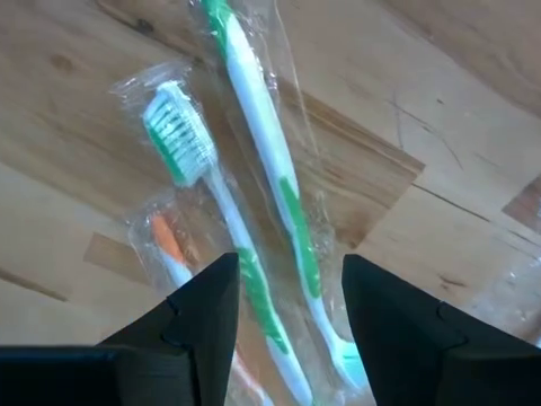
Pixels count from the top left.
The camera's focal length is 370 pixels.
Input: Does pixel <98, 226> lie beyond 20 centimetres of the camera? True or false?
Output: False
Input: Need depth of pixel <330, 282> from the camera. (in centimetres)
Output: 15.5 centimetres
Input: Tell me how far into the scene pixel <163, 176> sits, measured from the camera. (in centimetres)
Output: 12.3 centimetres
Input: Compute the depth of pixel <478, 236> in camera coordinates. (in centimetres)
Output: 14.7 centimetres
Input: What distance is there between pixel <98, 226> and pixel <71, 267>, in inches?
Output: 1.0 inches
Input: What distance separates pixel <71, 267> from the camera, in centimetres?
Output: 13.9 centimetres
